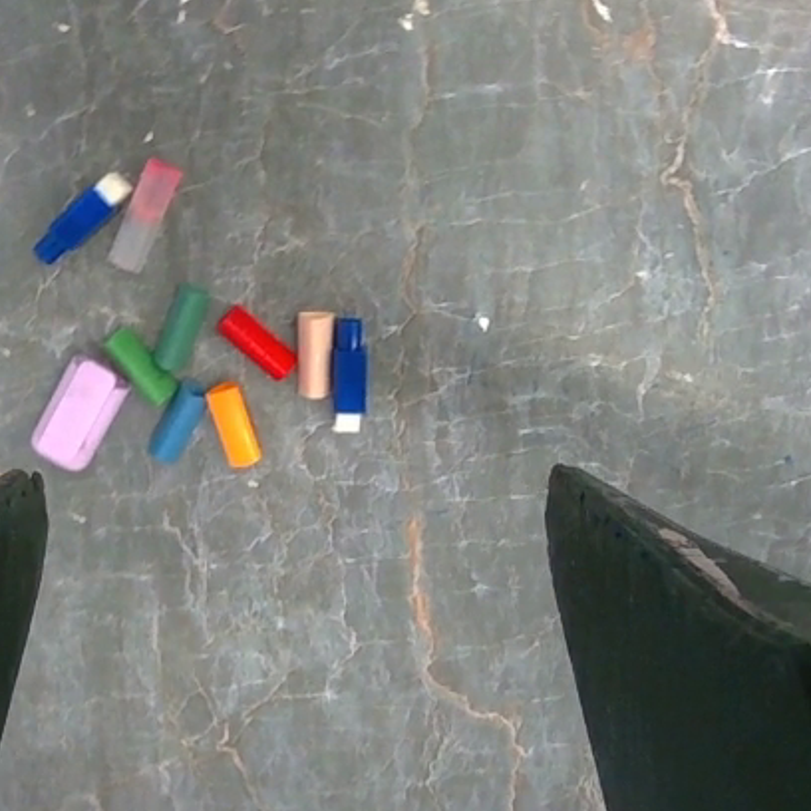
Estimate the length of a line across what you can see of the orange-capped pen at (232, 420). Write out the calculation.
Physical size ≈ 3.3 cm
Edges: (219, 384), (248, 466)
Apparent size = √((248 - 219)² + (466 - 384)²) = 87 px
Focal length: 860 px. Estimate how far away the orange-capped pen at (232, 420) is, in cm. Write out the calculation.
Distance from the camera = focal length × physical size / apparent size = 860 × 3.3 / 87 = 32.6 cm
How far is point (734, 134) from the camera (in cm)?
29.1
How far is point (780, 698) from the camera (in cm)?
7.6
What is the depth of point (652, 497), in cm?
33.0
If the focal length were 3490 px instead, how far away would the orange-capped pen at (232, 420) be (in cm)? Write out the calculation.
Distance from the camera = focal length × physical size / apparent size = 3490 × 3.3 / 87 = 132.4 cm
